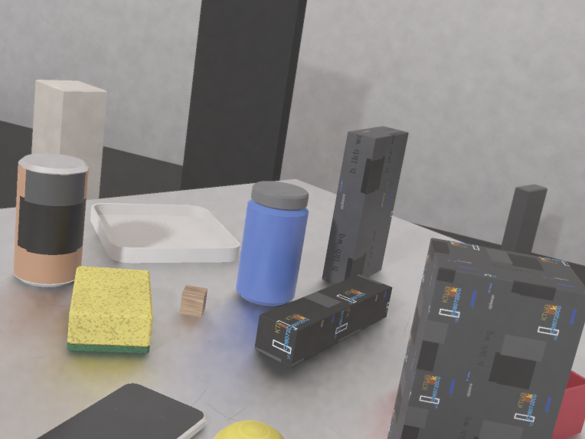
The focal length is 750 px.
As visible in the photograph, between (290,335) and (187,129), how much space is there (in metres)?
1.949

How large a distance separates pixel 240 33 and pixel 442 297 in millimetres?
1962

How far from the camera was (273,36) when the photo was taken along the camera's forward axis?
2211 millimetres

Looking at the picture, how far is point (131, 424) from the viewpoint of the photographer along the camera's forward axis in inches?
20.77

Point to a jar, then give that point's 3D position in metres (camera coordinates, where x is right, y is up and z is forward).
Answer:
[272,243], at (-0.020, -0.024, 0.756)

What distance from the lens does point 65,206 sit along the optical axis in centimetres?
72.1

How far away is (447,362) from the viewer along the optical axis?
47.5 centimetres

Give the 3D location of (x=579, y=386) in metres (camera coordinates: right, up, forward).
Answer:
(0.233, -0.136, 0.608)

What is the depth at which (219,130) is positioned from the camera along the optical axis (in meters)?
2.422

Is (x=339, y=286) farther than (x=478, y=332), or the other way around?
(x=339, y=286)

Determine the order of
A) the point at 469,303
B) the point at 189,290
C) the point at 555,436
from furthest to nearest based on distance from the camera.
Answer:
1. the point at 189,290
2. the point at 555,436
3. the point at 469,303

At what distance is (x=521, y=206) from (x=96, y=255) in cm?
209.7

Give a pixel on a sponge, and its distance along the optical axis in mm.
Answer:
(110,311), 632 mm

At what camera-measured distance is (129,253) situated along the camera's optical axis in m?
0.834

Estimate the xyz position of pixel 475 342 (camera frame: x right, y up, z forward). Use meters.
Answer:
(0.115, -0.077, 0.470)

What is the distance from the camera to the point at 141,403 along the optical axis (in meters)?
0.556

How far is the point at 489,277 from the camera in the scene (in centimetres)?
45.8

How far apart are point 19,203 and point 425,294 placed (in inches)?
16.70

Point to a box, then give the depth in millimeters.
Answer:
[321, 319], 684 millimeters

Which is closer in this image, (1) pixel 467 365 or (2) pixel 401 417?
(1) pixel 467 365
